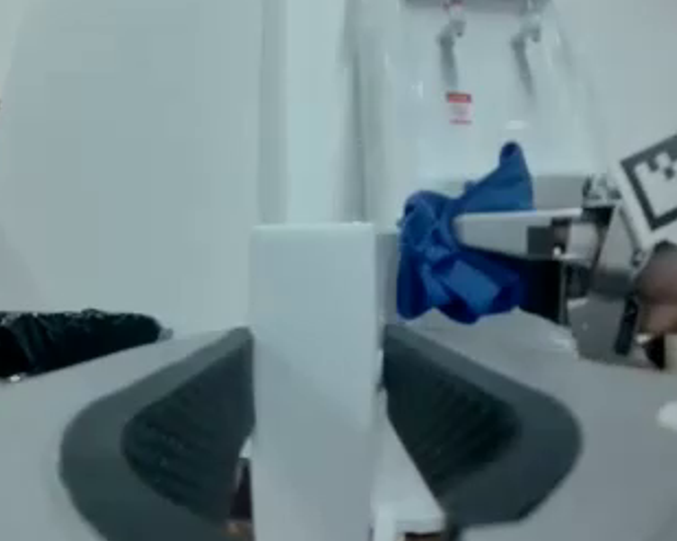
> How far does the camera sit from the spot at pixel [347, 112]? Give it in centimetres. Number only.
59.7
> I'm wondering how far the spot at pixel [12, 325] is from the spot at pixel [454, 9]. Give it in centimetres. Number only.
65.2
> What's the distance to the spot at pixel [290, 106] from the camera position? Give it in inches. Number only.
23.2
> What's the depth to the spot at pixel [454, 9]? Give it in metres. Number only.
0.310
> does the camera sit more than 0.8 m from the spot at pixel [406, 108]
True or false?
false
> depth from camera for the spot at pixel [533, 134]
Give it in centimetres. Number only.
37.7
